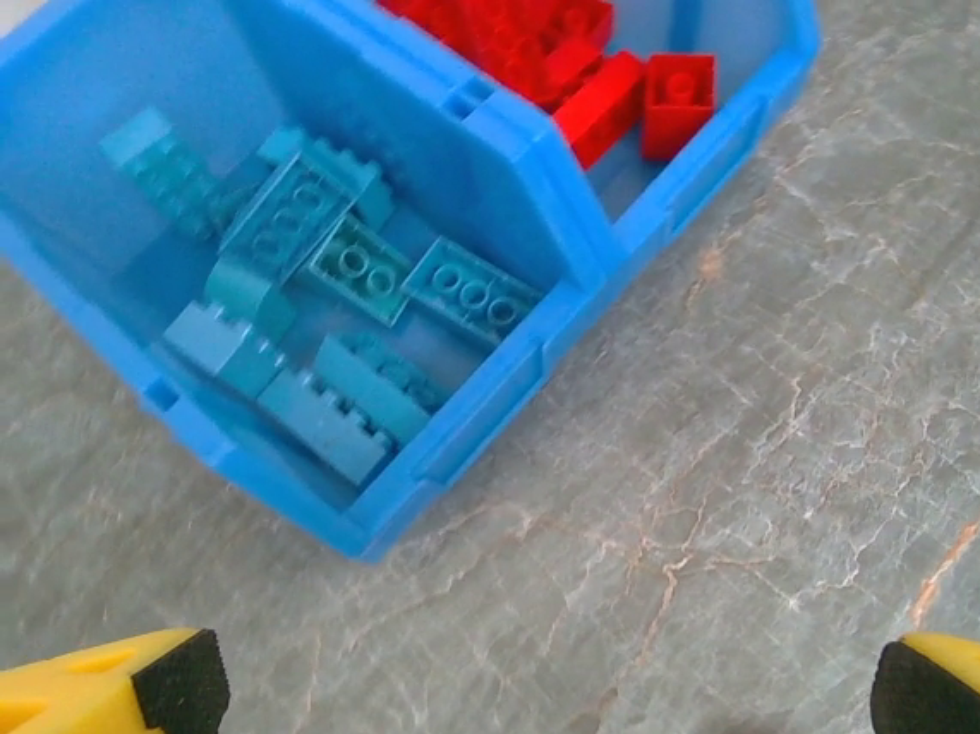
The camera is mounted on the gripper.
If the camera were pointing due south, would the light blue lego at (321, 419) be east or west of the red lego at (680, 84)? east
If y counts upward from the bottom of the image, does min(y of the red lego at (680, 84), y of the light blue lego at (321, 419)) equal the y of the red lego at (680, 84)? no
After a quarter turn to the right, which edge would the light blue lego at (321, 419) be closer to, the bottom or top? top
In a horizontally flipped print of this photo, which half, right or left, should you tell a friend to check for the red lego at (680, 84)? left
